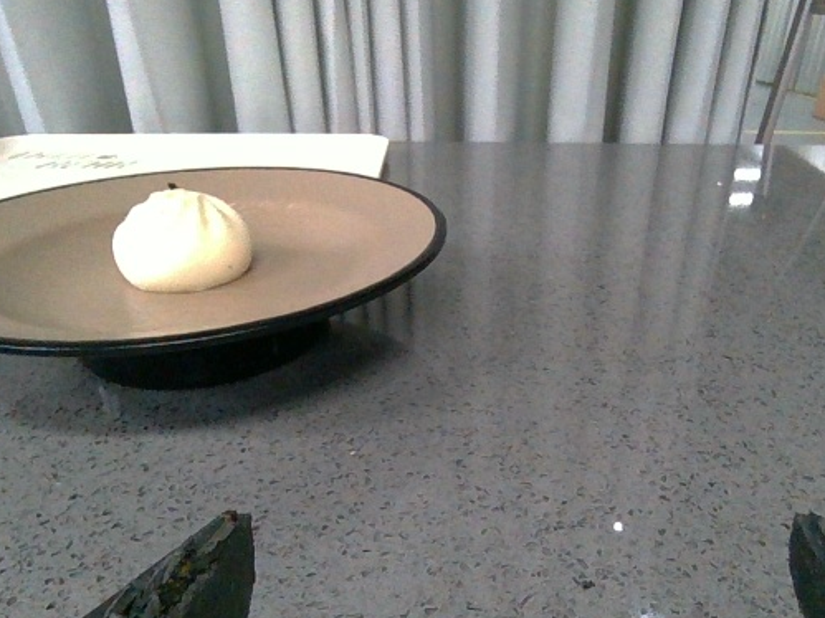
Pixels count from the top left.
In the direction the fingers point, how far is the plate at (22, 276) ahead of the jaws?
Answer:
20 cm.
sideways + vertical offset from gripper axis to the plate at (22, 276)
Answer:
20 cm to the left and 3 cm down.
